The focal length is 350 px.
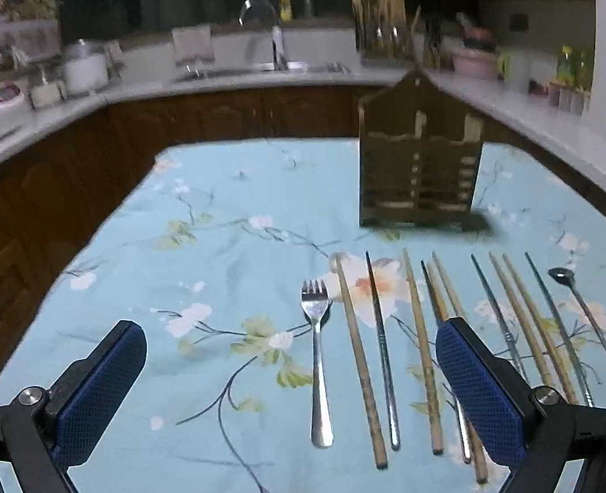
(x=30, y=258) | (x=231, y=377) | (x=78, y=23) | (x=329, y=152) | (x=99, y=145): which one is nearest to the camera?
(x=231, y=377)

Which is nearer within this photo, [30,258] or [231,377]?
[231,377]

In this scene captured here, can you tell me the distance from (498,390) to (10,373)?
359 millimetres

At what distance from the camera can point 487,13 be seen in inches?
59.64

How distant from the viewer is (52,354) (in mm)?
251

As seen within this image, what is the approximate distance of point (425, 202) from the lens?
408mm

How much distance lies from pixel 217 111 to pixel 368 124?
1.110 metres

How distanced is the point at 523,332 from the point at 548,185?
0.400 metres

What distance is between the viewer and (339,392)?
242 millimetres

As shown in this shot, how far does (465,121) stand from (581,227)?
25.1cm

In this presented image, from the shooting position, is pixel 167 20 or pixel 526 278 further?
pixel 167 20

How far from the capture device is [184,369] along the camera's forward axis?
256 millimetres

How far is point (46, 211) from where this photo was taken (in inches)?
38.86

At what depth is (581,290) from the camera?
1.000 feet

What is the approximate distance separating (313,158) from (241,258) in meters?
0.314

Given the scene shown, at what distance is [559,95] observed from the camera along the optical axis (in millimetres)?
896

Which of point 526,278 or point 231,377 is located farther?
point 526,278

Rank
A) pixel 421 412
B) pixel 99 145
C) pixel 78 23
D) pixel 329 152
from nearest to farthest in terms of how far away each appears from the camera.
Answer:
pixel 421 412 → pixel 329 152 → pixel 99 145 → pixel 78 23

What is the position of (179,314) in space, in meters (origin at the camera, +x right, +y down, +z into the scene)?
(-0.113, 0.063, 0.307)

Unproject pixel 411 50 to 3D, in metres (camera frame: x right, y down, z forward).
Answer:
(0.576, -0.998, 1.562)

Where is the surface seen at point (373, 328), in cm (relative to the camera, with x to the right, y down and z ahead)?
(6.0, 7.1, 29.4)

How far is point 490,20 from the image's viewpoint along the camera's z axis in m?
1.510

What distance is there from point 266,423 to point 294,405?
24 mm
